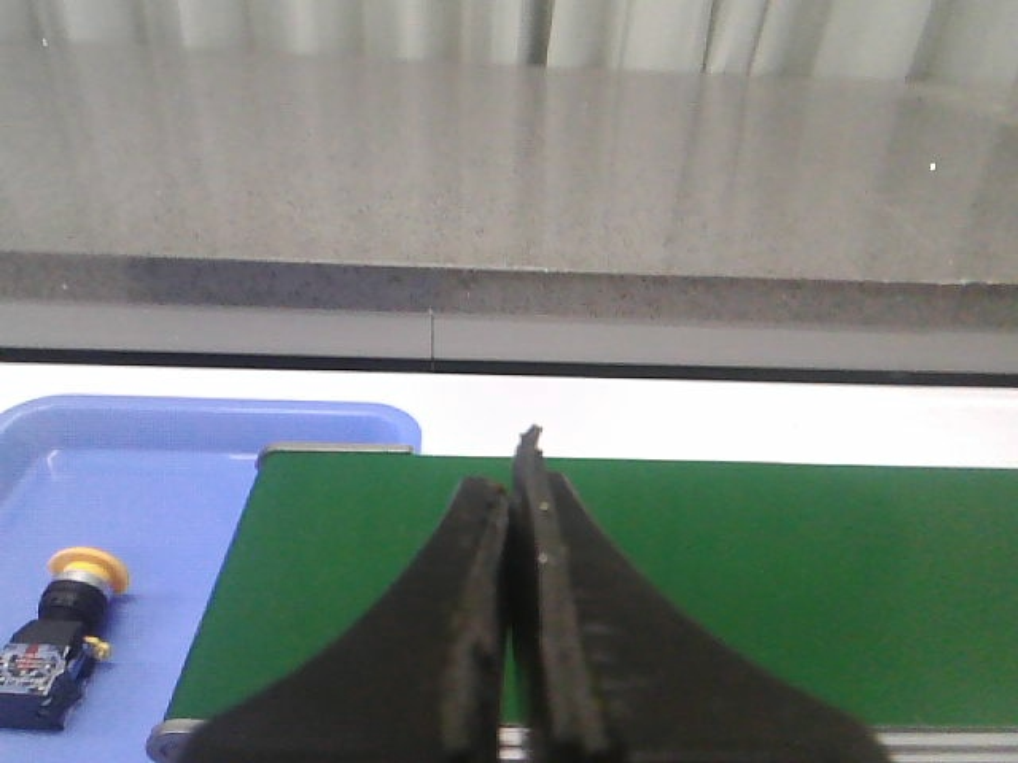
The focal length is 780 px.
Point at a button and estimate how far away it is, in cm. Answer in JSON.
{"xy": [62, 635], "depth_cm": 35.8}
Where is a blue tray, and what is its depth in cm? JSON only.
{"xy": [177, 479], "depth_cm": 48.1}
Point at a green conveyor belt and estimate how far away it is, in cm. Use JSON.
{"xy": [764, 557], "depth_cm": 36.7}
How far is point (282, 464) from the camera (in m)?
0.403
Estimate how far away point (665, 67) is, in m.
0.994
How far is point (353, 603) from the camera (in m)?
0.339
